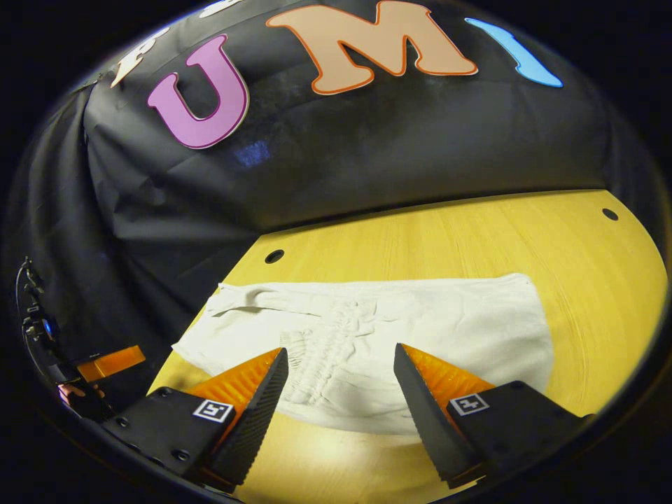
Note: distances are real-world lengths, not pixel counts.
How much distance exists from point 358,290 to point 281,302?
0.443 ft

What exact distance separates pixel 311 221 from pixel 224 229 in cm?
29.1

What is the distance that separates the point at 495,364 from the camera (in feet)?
0.533

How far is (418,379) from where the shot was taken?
0.097 meters

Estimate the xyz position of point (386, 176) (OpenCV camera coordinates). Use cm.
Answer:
(11.6, -19.8, 47.9)

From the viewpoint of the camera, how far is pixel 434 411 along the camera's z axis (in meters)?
0.067

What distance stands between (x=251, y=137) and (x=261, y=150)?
0.047 metres

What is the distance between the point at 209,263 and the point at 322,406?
2.213 feet

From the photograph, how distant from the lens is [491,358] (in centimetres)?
17.2

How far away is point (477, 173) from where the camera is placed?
40.8cm

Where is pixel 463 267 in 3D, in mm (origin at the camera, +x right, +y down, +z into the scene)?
(205, 28, 320)

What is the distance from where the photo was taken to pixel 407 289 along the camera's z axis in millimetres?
321

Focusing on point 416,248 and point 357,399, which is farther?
point 416,248

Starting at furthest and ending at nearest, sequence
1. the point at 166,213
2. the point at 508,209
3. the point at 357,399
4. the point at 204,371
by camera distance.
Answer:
the point at 166,213
the point at 508,209
the point at 204,371
the point at 357,399

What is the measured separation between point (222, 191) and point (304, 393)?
60.3cm

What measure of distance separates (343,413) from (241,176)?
0.604 meters

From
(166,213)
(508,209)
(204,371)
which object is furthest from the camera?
(166,213)

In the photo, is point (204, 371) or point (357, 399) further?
point (204, 371)

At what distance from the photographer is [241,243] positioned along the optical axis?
0.704 m

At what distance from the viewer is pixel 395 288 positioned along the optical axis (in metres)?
0.332

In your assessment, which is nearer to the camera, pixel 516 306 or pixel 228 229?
pixel 516 306

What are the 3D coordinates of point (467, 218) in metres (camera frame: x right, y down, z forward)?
(0.283, -0.083, 0.421)

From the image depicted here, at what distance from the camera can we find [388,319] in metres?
0.282
